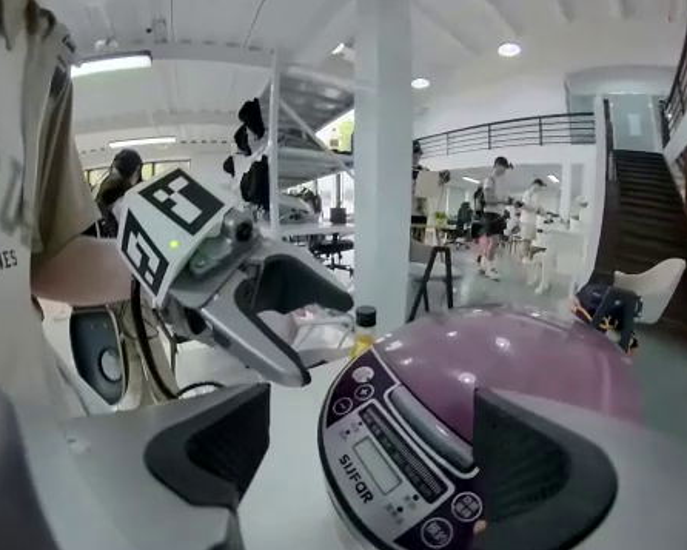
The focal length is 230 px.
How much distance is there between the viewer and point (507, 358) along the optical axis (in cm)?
15.6

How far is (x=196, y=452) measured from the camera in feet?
0.157

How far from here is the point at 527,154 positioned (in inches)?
163.32

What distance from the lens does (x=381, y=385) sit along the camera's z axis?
0.574ft

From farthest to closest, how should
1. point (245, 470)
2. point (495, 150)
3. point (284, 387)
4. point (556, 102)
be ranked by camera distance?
point (495, 150), point (556, 102), point (284, 387), point (245, 470)

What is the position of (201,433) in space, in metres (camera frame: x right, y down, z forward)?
(-0.039, 0.042, 0.050)

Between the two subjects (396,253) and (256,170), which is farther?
(396,253)

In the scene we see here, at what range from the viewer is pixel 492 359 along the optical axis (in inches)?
6.32

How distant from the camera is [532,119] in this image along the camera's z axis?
377.3cm

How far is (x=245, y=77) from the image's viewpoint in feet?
7.616

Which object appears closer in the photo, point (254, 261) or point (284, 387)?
point (254, 261)

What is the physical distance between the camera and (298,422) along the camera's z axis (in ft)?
1.235

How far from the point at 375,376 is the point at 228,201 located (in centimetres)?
19.8

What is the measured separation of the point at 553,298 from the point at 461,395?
2.951m

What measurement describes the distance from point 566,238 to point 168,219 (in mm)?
3107

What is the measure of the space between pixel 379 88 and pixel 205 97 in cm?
325.0

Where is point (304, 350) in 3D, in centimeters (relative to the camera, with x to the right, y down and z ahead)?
(-20.6, 38.7, 116.1)

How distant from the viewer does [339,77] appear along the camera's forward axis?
1.067m

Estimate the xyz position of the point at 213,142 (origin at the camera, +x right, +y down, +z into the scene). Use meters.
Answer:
(-3.047, -3.013, 4.634)

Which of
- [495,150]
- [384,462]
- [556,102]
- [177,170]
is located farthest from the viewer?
[495,150]

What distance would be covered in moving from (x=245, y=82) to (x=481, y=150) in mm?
5756

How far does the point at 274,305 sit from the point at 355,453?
188 mm

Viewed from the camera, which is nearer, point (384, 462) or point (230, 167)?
point (384, 462)
